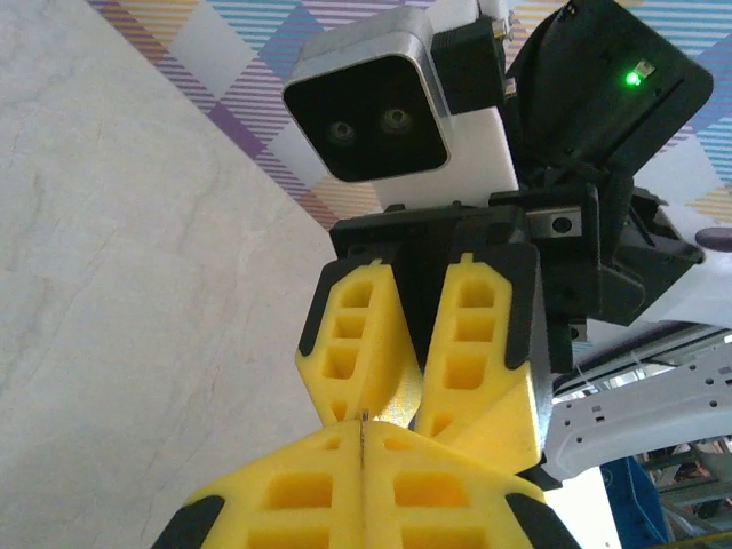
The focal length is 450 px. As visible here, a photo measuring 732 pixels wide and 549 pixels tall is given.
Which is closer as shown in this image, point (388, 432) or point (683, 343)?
point (388, 432)

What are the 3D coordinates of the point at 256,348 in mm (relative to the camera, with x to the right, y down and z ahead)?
(-100, 71, 439)

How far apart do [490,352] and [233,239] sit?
0.421 meters

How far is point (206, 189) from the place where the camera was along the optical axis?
1.631 feet

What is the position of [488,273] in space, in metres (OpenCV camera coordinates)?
(0.036, -0.001, 0.125)

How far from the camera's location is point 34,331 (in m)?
0.303

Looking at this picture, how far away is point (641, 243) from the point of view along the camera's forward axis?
230 millimetres

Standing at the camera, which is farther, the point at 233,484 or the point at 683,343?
the point at 683,343

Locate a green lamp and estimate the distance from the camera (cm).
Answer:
(630,78), 17.0 cm

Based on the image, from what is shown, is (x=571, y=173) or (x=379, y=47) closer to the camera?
(x=379, y=47)

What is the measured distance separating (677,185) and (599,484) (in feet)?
2.148

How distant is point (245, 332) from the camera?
1.442 feet

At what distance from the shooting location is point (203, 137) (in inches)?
21.21

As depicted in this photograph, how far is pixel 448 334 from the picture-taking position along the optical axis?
118 mm

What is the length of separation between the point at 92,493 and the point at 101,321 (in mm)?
121

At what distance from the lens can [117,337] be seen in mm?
342

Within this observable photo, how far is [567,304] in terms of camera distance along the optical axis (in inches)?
6.17

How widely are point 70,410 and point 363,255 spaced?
257 mm
